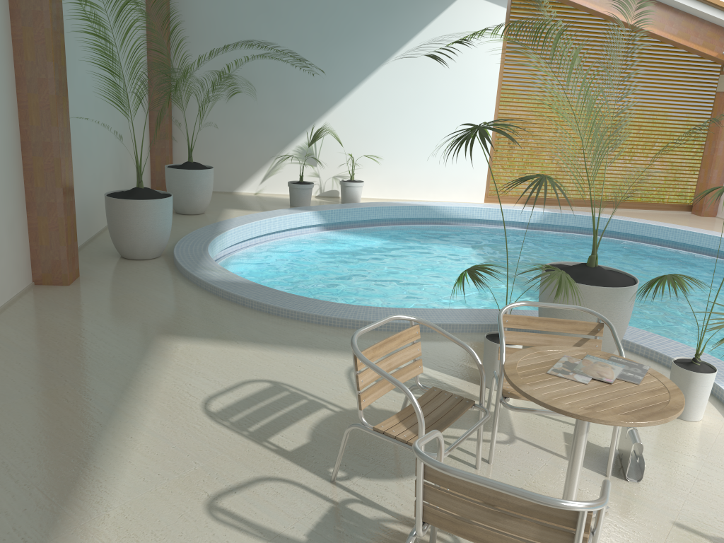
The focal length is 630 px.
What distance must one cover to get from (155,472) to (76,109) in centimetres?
478

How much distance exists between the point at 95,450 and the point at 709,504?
3.00m

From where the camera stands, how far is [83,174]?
265 inches

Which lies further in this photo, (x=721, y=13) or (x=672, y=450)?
(x=721, y=13)

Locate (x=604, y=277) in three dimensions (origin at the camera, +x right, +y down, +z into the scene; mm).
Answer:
(1665, 41, 4298)

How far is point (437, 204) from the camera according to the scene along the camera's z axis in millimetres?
10390

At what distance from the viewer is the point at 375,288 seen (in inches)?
270

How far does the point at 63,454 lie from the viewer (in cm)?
306

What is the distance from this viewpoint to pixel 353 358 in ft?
9.14

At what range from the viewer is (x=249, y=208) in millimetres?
9482

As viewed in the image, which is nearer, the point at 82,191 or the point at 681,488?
the point at 681,488

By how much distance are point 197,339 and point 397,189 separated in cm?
698

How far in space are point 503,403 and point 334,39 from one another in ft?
27.6

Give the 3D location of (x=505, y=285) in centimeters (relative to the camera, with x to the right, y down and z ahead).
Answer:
(166, 16, 728)

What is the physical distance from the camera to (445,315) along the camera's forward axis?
16.8 ft

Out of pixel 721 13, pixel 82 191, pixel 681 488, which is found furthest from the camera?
pixel 721 13

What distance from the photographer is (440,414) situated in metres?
2.95

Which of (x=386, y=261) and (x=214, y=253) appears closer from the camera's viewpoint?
(x=214, y=253)

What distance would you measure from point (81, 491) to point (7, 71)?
3579 mm

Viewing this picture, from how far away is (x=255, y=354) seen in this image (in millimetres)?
4342

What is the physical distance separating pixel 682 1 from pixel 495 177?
9.21 meters

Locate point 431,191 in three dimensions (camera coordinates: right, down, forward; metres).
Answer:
(1.23, -1.40, 11.06)

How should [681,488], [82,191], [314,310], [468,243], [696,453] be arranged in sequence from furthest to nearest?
1. [468,243]
2. [82,191]
3. [314,310]
4. [696,453]
5. [681,488]
